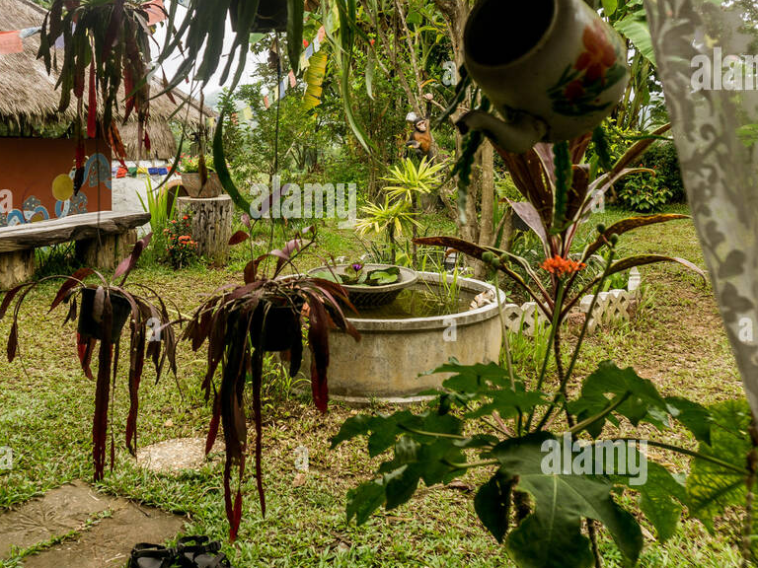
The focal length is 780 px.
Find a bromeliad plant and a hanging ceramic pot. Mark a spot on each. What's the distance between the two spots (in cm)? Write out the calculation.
Bromeliad plant: pixel (255, 338), depth: about 122.9 cm
Hanging ceramic pot: pixel (545, 54), depth: about 79.8 cm
Offset across the image: about 47.0 cm
Depth offset = 122.9 - 79.8 = 43.1 cm
Total distance = sqrt(offset across the image^2 + depth offset^2) = sqrt(47.0^2 + 43.1^2) = 63.8 cm
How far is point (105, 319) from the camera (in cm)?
132.4
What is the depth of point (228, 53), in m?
1.083
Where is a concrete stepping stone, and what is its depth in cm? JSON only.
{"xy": [37, 522], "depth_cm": 219.9}
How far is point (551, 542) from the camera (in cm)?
90.2
